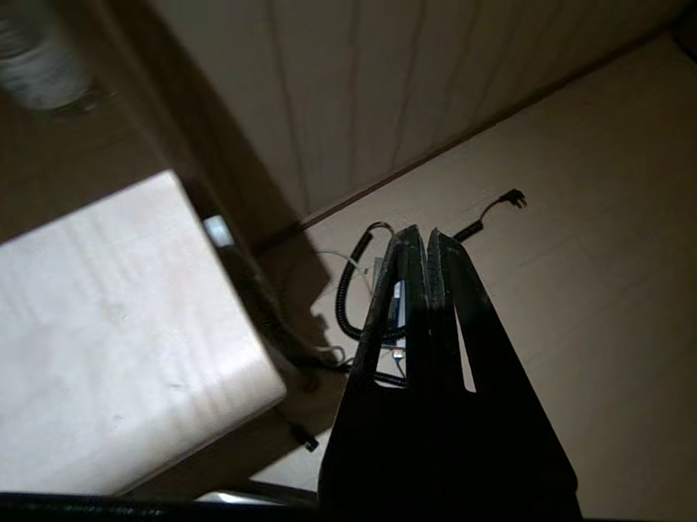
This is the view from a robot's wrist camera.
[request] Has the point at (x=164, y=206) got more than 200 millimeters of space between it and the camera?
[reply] Yes
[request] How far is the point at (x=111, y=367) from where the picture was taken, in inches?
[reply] Roughly 14.5 inches
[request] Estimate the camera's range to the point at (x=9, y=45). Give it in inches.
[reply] Roughly 13.5 inches
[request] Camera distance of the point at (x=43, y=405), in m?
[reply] Roughly 0.361 meters
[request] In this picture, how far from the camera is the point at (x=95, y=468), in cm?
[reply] Roughly 34.4 centimeters
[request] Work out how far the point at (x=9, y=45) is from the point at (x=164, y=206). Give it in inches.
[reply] Roughly 5.9 inches
